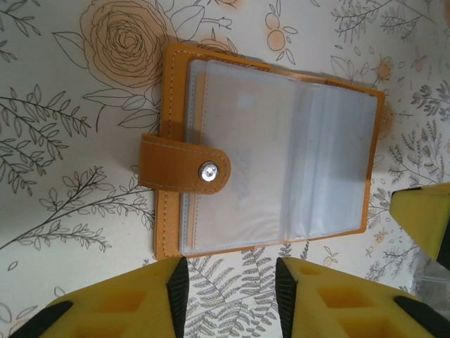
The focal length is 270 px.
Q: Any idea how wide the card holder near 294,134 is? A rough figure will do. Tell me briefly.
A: 104 millimeters
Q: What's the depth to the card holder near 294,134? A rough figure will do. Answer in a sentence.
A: It's about 157 millimeters away.
